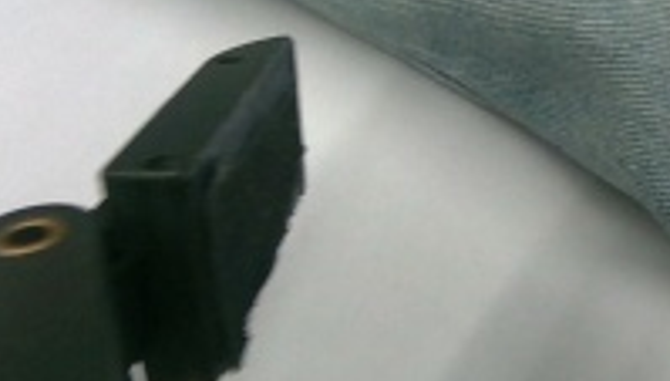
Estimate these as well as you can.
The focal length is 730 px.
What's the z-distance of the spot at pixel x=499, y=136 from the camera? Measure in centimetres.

Close to 15.5 centimetres.

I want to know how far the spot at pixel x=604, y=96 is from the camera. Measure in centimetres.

The depth is 13.2 centimetres.

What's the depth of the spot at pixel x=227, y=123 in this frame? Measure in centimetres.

That's 8.6 centimetres.

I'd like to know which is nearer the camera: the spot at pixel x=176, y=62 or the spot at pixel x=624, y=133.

The spot at pixel x=624, y=133 is closer.

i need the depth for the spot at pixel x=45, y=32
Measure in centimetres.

Approximately 20.6 centimetres.

